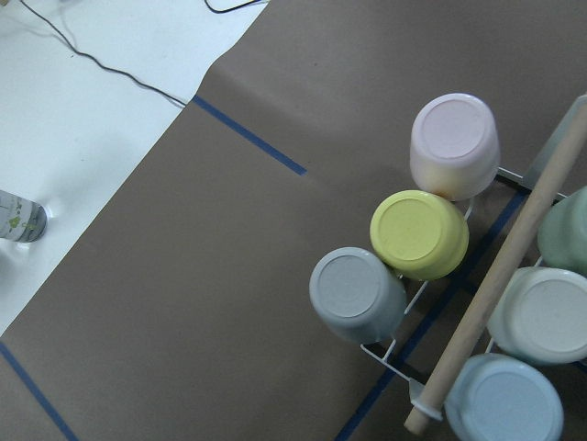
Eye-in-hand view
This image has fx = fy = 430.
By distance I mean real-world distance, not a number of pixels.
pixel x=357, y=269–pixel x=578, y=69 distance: 36.2 cm
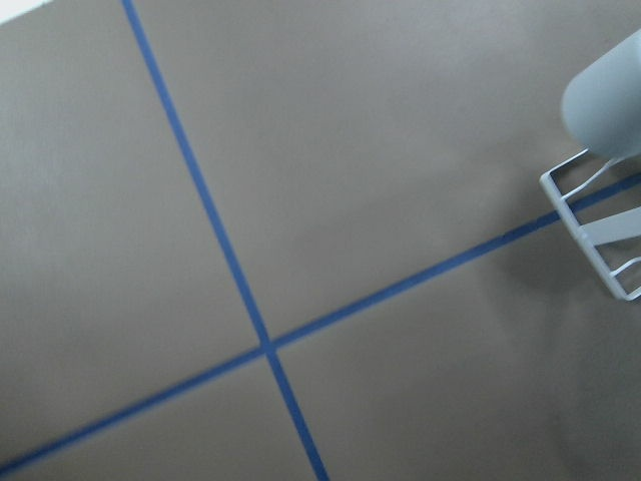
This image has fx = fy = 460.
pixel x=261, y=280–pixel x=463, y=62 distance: 28.1 cm
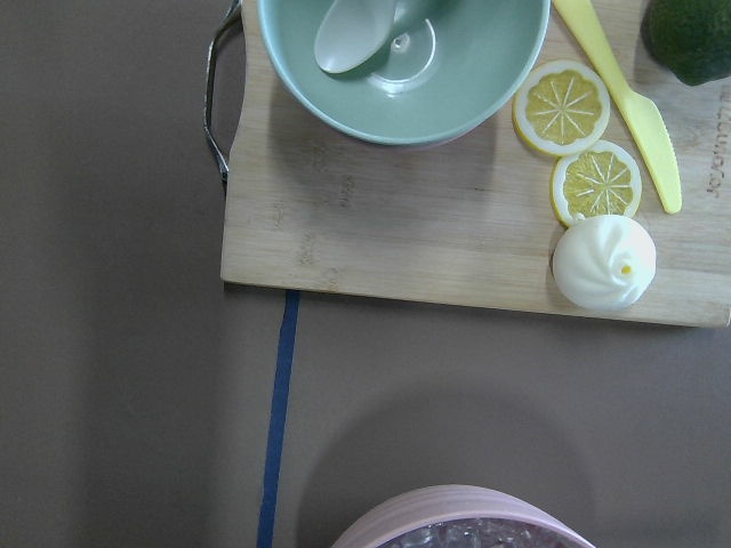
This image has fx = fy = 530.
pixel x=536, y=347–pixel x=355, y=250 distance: 13.5 cm
